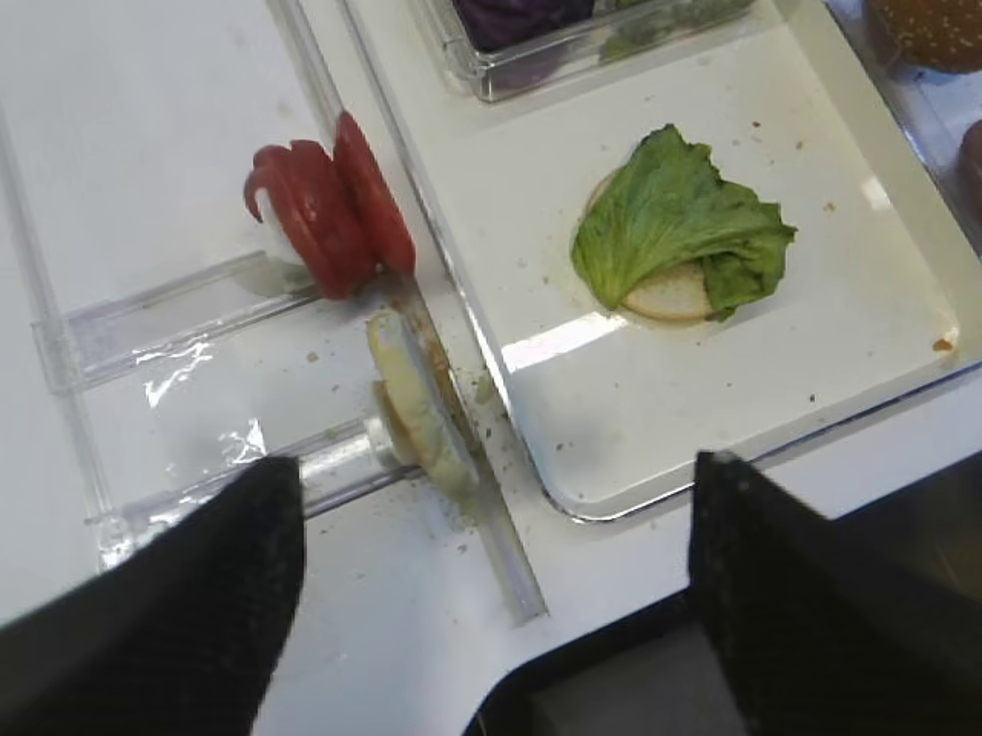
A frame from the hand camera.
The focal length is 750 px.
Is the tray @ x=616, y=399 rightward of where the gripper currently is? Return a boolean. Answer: True
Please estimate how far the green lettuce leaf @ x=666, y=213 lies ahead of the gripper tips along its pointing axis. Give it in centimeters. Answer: Approximately 26.7 centimeters.
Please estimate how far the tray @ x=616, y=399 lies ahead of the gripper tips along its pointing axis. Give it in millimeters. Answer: Approximately 237 millimeters.
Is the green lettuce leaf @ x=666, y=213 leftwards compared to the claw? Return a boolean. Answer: False
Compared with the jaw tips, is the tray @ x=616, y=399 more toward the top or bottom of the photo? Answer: Top.
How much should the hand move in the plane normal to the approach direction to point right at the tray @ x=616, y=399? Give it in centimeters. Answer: Right: 6.4 centimeters / down: 10.0 centimeters.
